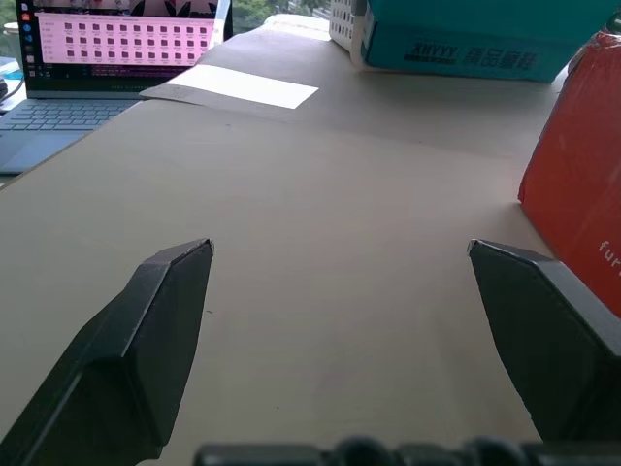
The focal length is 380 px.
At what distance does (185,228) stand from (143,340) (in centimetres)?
11.1

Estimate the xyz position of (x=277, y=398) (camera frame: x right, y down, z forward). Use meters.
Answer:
(-0.010, 0.049, 0.113)

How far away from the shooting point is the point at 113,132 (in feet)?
0.77

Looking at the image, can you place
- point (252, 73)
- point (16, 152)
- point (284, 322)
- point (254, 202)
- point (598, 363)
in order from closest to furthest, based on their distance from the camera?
point (598, 363), point (284, 322), point (254, 202), point (252, 73), point (16, 152)

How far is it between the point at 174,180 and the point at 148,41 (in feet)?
1.67

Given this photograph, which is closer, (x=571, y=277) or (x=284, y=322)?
(x=571, y=277)

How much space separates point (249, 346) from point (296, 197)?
87 mm

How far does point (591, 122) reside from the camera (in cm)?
16.4

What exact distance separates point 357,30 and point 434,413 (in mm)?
341

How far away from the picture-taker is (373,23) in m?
0.33

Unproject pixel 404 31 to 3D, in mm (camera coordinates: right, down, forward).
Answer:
(83, -180, 339)

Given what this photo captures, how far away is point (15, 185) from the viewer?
0.18 meters

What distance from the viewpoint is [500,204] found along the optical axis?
20.6 centimetres

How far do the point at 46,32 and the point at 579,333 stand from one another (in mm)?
741

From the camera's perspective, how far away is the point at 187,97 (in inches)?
11.20

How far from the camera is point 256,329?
0.13 metres

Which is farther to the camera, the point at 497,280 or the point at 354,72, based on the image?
the point at 354,72

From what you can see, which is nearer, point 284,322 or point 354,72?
point 284,322

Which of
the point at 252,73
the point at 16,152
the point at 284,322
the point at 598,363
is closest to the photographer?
the point at 598,363

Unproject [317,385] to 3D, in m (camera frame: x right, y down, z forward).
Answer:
(0.002, 0.046, 0.116)

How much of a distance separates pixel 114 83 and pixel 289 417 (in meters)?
0.65

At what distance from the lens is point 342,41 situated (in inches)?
15.90

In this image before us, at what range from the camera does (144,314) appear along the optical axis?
0.210 ft
